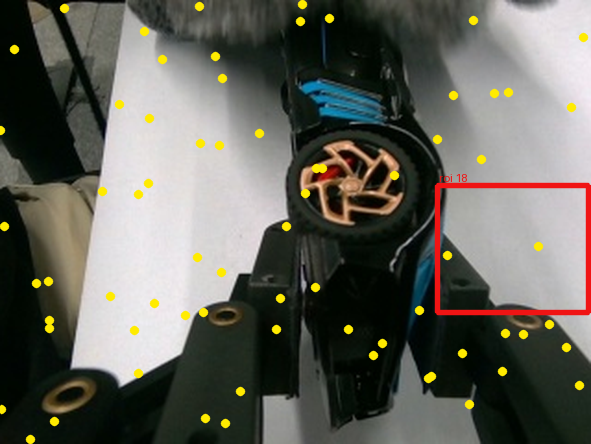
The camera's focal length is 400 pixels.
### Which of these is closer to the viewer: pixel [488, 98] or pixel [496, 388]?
Pixel [496, 388].

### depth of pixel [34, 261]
25.1 centimeters.

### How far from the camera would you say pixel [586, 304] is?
11.8 centimeters.

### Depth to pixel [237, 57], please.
19.2 centimeters.

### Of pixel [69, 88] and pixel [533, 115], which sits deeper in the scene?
Pixel [69, 88].

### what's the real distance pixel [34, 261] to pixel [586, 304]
28.2 centimeters.

